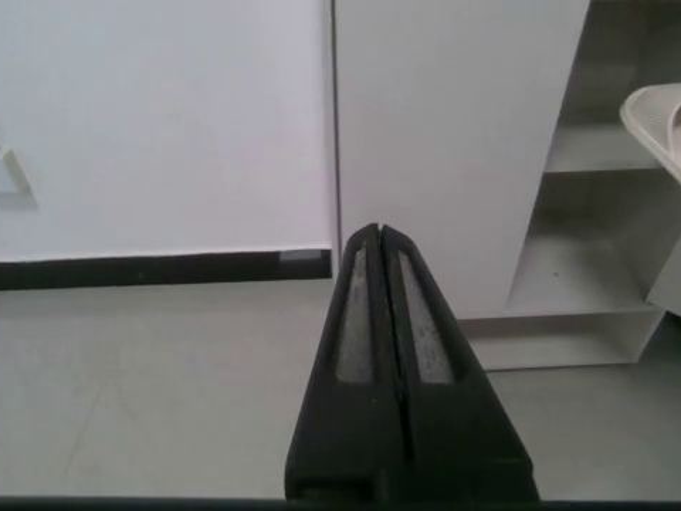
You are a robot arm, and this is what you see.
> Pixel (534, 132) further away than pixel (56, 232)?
no
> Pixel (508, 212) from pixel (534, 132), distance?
11.3 cm
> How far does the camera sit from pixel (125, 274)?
96.7 cm
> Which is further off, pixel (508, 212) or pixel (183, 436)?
pixel (183, 436)
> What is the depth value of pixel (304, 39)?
74.4 cm
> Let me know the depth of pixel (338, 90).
50.6 cm
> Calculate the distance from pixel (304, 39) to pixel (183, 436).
67.5 cm
